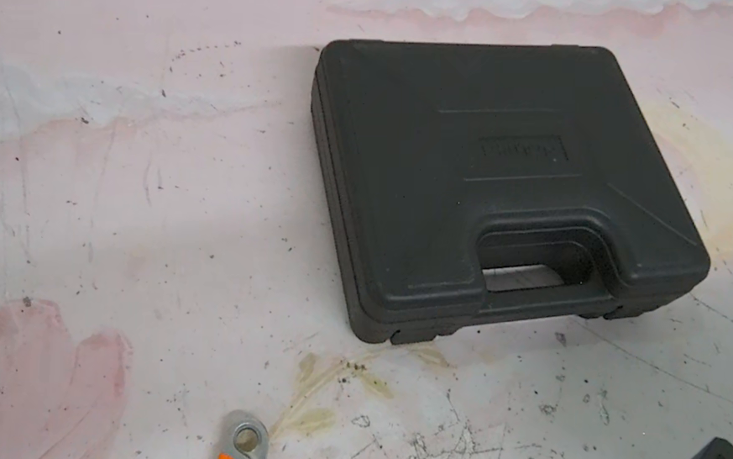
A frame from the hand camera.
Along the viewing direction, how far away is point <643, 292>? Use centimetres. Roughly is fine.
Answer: 36 centimetres
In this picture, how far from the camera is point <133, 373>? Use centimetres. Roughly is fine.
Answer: 31 centimetres
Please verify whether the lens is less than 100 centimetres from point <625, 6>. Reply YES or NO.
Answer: YES
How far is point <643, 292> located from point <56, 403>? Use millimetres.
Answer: 351 millimetres
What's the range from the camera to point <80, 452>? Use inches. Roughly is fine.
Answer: 11 inches
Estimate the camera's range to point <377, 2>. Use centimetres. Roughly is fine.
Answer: 51 centimetres
